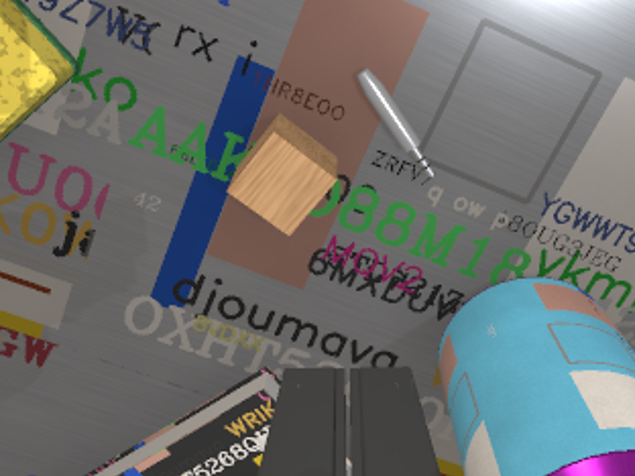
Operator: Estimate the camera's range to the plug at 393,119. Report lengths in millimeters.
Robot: 244
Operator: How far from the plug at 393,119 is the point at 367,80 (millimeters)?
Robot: 17
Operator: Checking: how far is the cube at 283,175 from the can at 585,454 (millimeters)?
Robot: 126
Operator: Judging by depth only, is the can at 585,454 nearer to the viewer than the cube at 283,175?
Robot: Yes
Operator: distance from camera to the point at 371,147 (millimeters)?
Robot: 256
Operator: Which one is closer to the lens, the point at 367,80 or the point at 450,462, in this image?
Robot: point at 367,80
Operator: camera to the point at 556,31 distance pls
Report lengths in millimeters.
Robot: 237
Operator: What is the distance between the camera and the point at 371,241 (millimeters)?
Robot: 272
